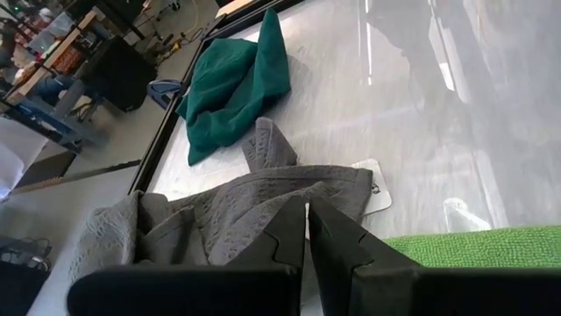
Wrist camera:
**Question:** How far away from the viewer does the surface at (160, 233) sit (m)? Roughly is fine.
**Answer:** About 0.29 m.

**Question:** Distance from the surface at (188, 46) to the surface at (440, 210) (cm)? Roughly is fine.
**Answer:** approx 396 cm

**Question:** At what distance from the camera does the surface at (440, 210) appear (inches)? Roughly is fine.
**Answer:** Estimated at 8 in.

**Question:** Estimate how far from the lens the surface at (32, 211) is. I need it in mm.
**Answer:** Maybe 3223 mm.

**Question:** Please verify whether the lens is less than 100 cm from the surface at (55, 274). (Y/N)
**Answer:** N.

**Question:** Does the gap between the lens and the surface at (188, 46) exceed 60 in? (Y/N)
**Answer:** Y.

